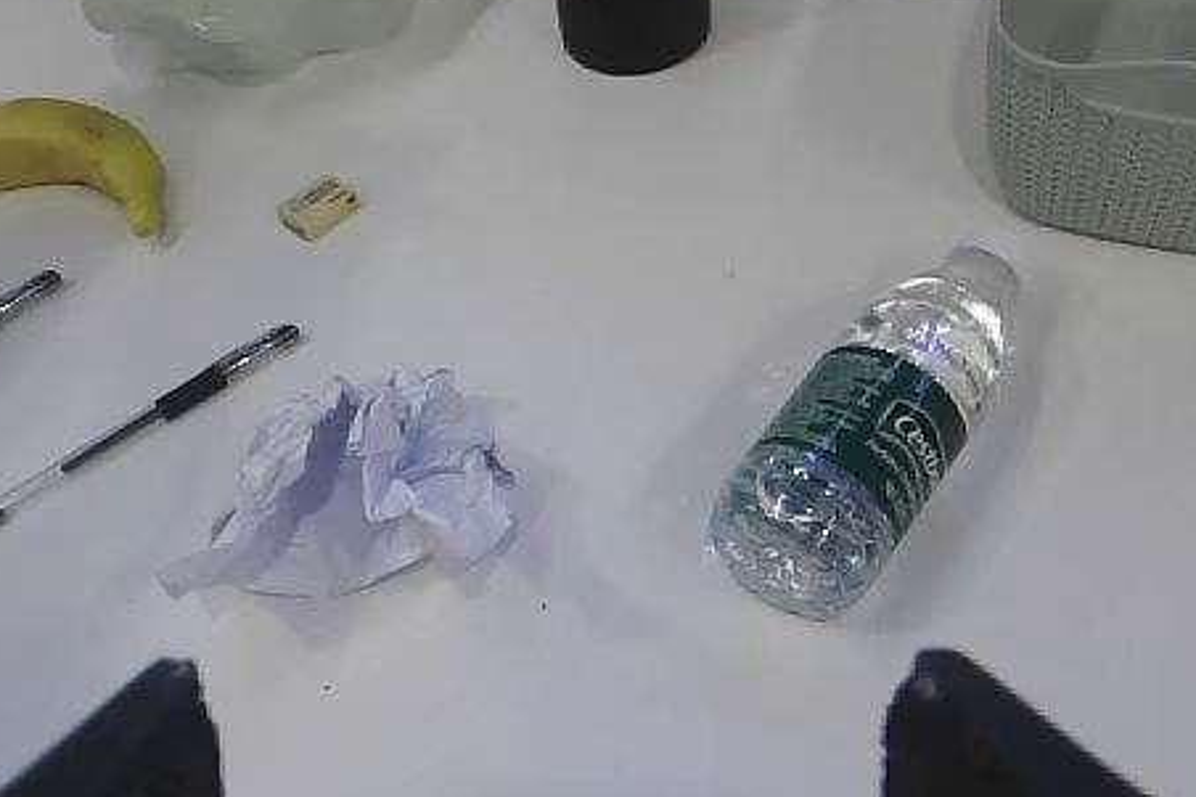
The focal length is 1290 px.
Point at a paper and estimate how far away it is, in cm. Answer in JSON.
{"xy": [366, 480], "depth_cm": 43.3}
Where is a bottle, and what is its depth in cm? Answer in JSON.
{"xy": [824, 496], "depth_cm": 42.5}
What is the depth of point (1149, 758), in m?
0.413
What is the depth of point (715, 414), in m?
0.523
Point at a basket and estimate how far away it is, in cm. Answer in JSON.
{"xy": [1117, 125], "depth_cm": 49.7}
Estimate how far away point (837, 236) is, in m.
0.579
